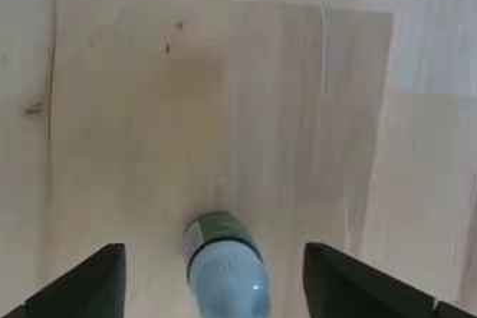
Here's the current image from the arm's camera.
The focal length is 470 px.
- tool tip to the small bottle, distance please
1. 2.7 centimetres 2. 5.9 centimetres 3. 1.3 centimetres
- 3
